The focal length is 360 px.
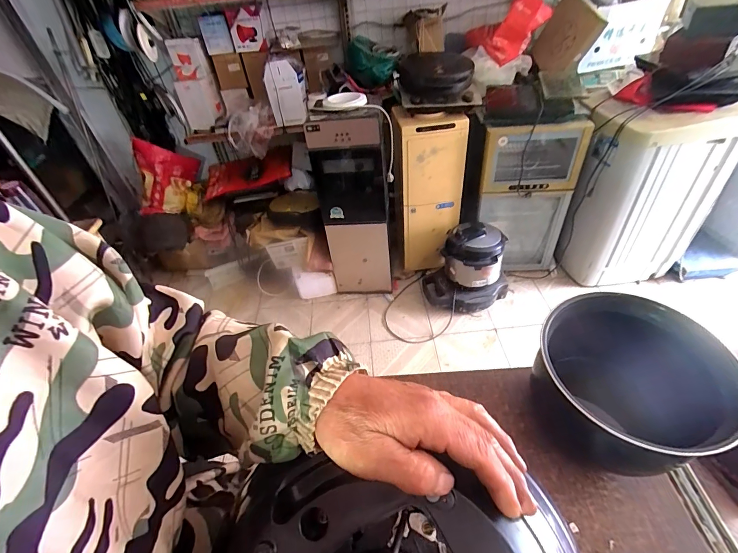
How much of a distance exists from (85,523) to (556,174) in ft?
5.910

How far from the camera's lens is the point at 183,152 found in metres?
2.106

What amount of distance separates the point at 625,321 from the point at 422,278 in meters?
1.449

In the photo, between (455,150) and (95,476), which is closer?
(95,476)

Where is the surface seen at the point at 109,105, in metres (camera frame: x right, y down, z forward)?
(-1.451, -0.957, 2.006)

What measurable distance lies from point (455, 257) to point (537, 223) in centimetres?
58.5

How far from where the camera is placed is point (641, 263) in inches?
71.05

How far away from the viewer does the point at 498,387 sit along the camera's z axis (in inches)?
25.68

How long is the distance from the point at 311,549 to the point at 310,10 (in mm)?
1858

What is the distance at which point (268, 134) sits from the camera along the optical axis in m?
1.774

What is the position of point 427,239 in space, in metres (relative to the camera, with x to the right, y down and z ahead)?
(0.318, -0.203, 1.955)

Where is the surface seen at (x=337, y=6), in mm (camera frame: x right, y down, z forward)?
(-134, -1127, 1496)

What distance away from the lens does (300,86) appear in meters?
1.662

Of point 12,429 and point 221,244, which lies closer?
point 12,429

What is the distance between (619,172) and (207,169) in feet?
7.083

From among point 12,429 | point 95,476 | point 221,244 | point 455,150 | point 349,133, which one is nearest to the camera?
point 12,429

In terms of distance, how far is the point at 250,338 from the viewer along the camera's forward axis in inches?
11.44

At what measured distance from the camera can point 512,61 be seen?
1.652 metres

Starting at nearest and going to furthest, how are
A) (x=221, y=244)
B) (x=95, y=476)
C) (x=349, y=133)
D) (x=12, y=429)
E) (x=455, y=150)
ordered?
(x=12, y=429), (x=95, y=476), (x=349, y=133), (x=455, y=150), (x=221, y=244)

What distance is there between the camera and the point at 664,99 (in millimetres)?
1344

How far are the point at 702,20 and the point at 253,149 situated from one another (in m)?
1.905

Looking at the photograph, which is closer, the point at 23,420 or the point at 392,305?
the point at 23,420

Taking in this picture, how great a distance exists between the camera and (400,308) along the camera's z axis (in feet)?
6.135
